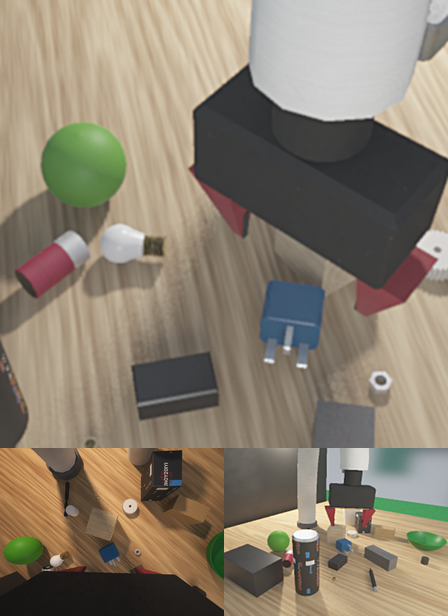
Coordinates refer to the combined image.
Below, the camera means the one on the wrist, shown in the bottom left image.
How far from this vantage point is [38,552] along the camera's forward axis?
20.5 centimetres

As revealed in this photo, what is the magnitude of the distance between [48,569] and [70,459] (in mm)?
271

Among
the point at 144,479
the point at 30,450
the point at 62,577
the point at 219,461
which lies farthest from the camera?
the point at 30,450

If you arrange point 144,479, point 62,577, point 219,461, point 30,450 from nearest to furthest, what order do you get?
point 62,577
point 144,479
point 219,461
point 30,450

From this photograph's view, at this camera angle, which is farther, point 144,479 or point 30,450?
point 30,450

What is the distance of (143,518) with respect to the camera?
225 mm

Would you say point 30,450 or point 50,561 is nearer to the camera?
point 50,561

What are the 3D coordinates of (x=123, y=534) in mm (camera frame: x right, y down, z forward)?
(30, 8, 228)

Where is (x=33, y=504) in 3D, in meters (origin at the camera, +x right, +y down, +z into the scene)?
(-0.224, -0.079, 0.239)

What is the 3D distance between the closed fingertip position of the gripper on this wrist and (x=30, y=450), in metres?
0.38

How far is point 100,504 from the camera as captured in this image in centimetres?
23.0

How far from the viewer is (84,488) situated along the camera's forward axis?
0.23m

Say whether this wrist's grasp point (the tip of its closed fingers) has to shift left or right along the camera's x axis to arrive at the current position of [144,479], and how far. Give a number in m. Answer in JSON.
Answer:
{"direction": "right", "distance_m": 0.078}

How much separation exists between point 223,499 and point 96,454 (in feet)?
1.16

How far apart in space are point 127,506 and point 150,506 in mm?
64

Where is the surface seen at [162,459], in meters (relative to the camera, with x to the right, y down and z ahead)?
(0.090, -0.128, 0.150)

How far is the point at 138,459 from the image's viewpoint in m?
0.20

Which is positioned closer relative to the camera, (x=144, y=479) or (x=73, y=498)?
(x=144, y=479)

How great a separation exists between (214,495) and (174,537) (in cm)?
14.7

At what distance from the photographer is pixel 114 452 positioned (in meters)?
0.23

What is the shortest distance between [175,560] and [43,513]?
38.3 centimetres

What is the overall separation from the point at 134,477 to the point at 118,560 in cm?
22.6

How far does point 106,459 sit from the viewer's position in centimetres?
22.9

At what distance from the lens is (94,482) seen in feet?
0.76

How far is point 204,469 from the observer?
0.22 m

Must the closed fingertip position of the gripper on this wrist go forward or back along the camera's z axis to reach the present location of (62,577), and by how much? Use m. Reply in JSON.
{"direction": "back", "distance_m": 0.079}

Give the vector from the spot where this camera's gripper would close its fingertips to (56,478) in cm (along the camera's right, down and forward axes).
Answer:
(-15.3, -21.1, 9.0)
